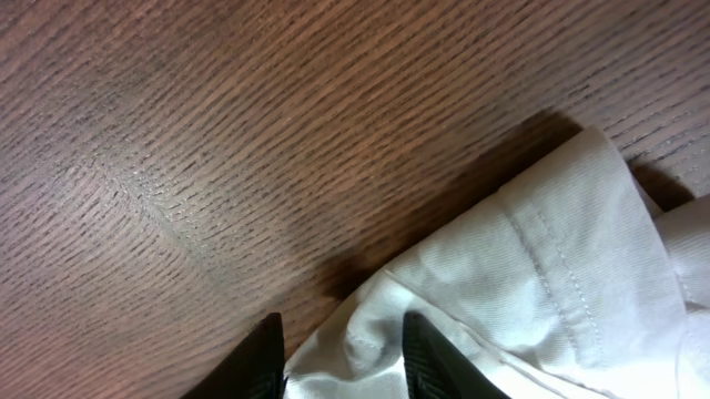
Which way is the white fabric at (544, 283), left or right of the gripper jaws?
Confirmed: right.

